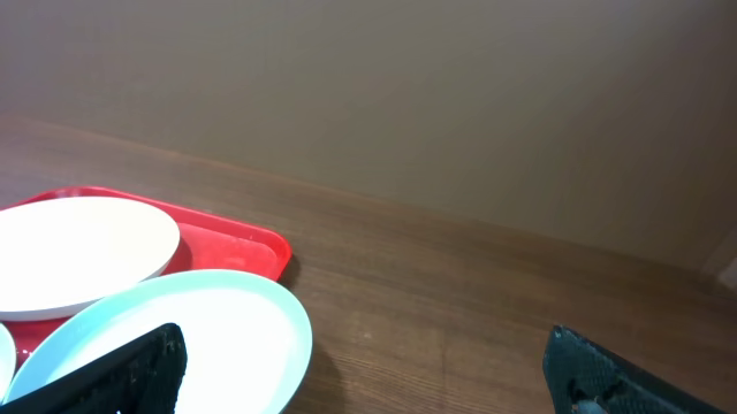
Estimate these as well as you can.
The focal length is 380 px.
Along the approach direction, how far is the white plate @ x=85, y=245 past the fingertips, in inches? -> 9.6in
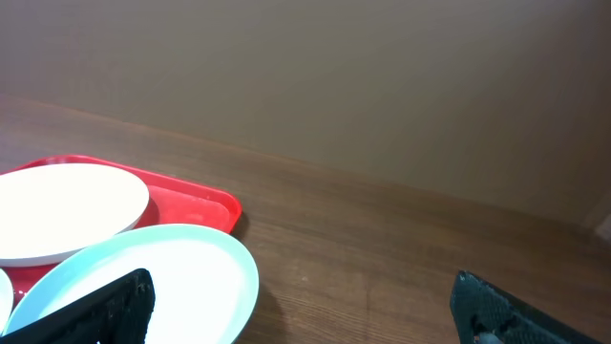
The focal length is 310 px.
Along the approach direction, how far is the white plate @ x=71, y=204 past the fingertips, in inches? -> 9.6in
